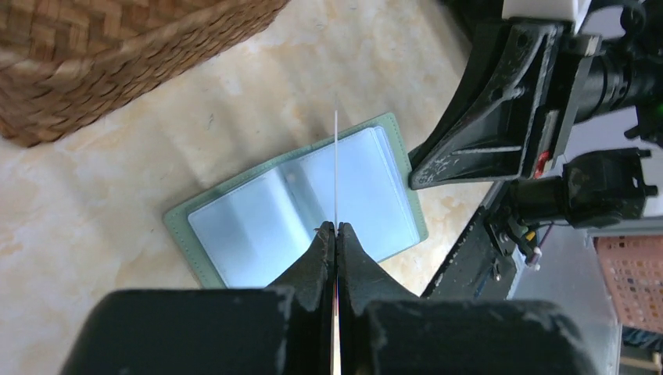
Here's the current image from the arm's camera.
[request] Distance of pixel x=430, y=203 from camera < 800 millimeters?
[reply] Yes.
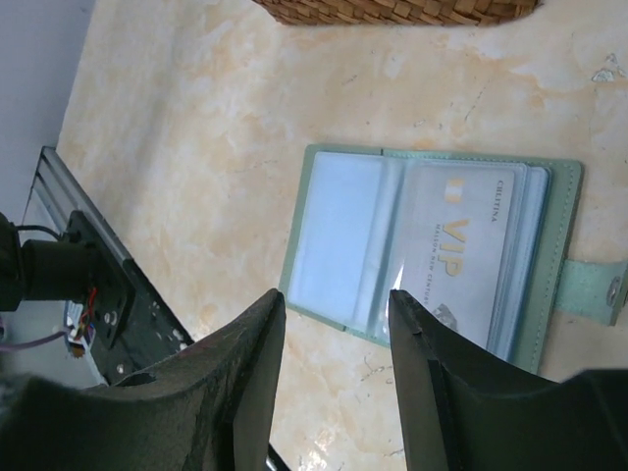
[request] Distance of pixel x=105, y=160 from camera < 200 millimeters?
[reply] No.
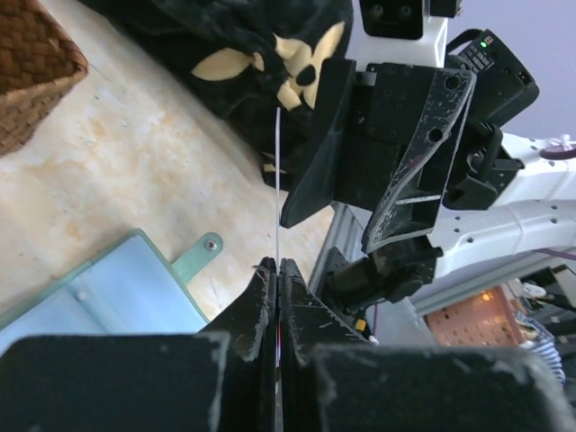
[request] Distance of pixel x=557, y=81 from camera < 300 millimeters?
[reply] No.
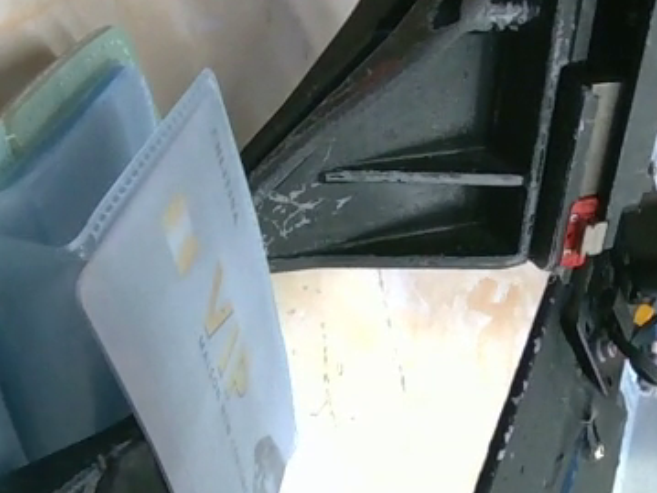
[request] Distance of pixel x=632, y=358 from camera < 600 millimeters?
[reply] Yes.
